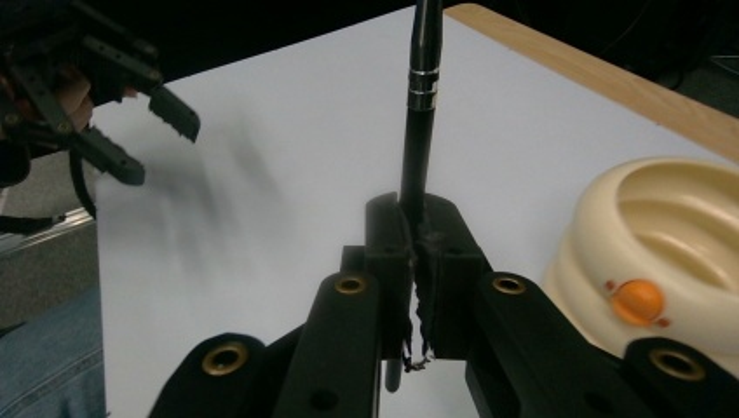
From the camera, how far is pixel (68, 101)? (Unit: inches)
10.0
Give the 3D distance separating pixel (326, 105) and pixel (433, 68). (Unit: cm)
37.3
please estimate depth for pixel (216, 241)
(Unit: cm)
31.7
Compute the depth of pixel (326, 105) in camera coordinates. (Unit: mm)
434
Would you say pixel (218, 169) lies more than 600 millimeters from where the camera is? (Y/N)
N
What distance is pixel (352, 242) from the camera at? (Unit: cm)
30.2
